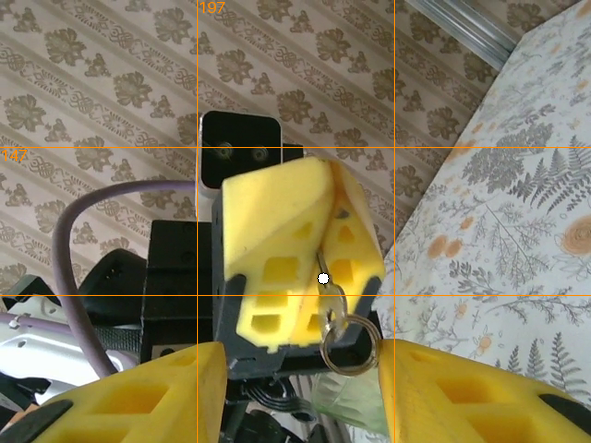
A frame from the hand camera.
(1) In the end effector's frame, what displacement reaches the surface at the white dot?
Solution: 6 mm right; 15 mm up; 15 mm forward
